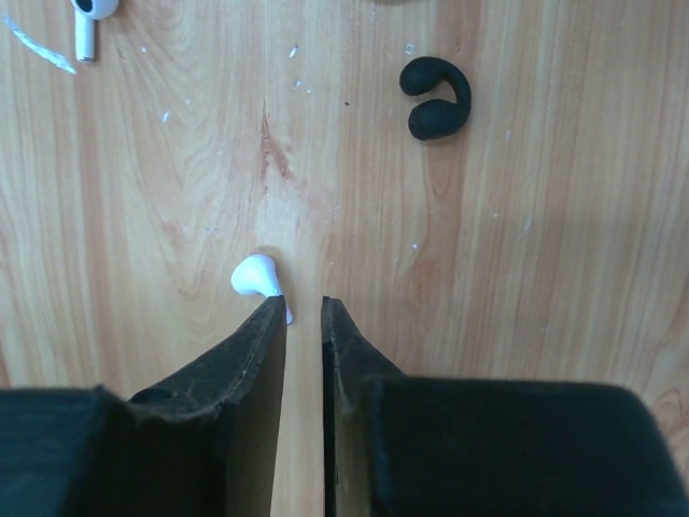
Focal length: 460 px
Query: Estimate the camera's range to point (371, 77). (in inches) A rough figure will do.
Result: 6 in.
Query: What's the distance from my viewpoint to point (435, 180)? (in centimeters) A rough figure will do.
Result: 17 cm.
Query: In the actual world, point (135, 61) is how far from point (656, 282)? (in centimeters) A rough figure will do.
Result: 21 cm.
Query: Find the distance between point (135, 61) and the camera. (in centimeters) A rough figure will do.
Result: 17 cm.
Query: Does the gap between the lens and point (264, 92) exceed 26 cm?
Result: No.
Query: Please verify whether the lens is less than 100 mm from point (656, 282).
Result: No.
